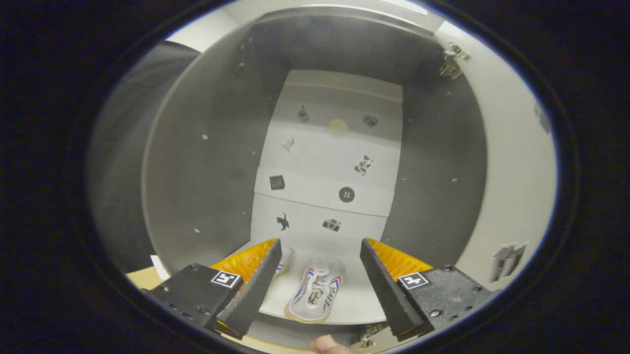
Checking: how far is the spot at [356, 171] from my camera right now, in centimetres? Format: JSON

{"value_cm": 36.1}

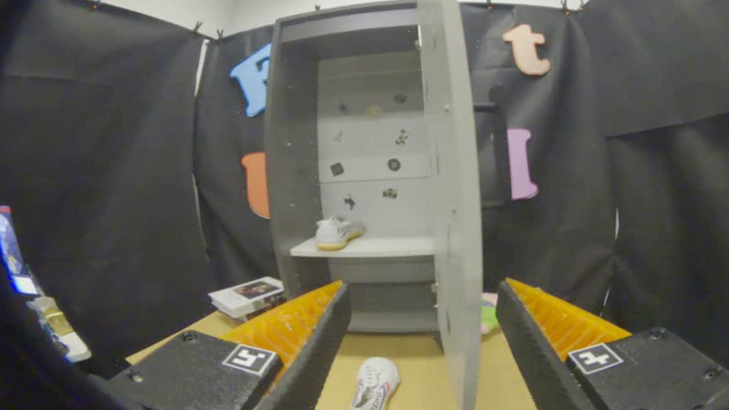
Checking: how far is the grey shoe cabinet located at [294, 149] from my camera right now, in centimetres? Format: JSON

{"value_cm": 73.3}

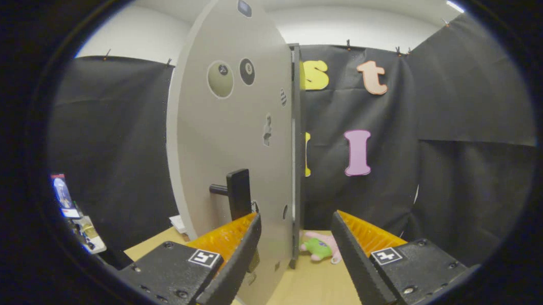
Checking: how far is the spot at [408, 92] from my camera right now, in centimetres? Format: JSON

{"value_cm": 67.7}

